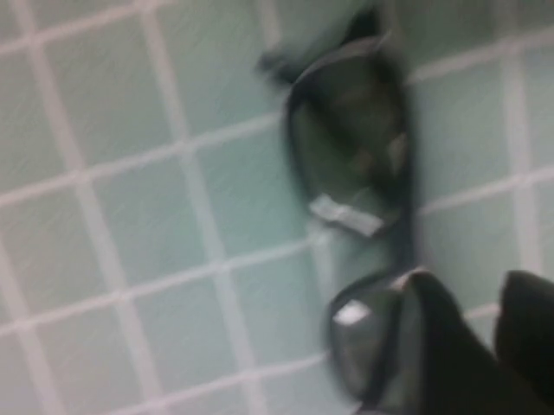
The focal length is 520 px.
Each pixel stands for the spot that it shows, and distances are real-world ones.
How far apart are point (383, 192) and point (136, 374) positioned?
5.04 inches

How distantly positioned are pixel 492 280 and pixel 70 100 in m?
0.180

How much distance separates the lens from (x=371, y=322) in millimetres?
218

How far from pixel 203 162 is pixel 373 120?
0.066 meters

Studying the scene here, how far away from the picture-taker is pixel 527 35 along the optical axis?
192mm

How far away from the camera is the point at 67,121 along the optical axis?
0.197 metres

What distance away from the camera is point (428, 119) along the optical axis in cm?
19.9

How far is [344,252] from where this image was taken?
8.35 inches

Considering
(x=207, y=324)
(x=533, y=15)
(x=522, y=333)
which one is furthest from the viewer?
(x=207, y=324)

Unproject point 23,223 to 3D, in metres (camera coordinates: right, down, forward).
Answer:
(-0.098, 0.002, 0.207)

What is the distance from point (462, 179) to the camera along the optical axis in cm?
20.5

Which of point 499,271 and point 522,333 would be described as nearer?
point 522,333

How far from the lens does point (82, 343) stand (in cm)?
22.0

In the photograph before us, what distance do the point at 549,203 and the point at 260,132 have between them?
4.61 inches

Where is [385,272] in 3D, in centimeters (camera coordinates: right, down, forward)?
(4.5, 2.2, 21.4)

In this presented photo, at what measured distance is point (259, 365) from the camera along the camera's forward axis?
0.224 metres

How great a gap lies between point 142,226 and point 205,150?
4.0cm

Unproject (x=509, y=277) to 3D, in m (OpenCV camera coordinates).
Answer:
(0.096, 0.024, 0.216)

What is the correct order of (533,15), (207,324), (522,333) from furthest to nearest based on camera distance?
(207,324), (533,15), (522,333)

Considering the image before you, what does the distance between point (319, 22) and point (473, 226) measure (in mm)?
99

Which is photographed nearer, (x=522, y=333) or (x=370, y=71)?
(x=522, y=333)

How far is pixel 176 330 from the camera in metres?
0.219
